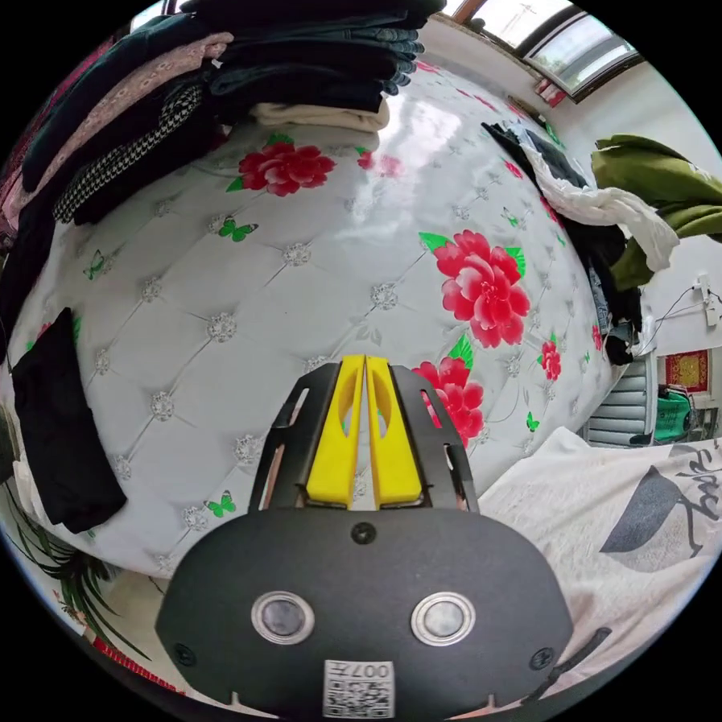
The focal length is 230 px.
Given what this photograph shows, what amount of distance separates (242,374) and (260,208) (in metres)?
0.26

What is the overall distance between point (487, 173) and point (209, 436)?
2.811ft

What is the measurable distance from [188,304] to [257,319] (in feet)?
0.36

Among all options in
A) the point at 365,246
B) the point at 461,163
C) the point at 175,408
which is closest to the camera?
the point at 175,408

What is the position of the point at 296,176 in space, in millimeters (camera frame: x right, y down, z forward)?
(-117, -323, 311)

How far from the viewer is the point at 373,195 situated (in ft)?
1.10

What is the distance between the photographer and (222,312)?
0.27m

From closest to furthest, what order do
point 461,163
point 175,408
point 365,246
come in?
point 175,408 → point 365,246 → point 461,163

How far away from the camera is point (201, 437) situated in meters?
0.25

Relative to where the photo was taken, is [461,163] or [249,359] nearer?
[249,359]

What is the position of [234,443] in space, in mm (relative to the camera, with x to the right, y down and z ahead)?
(-164, 106, 256)

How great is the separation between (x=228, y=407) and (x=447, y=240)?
437 mm

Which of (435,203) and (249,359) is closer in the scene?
(249,359)

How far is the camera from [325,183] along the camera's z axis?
32.0cm

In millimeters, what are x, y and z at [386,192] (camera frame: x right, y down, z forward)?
(45, -306, 343)

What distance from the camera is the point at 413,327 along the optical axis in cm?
32.0

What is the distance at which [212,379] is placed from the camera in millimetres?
258

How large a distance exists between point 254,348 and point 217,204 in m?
0.26

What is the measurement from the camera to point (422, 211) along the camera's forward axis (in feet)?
1.16

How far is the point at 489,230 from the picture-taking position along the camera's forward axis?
387mm

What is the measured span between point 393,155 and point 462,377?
0.48 metres

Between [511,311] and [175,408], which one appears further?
[511,311]

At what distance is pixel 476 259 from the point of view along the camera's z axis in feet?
1.19
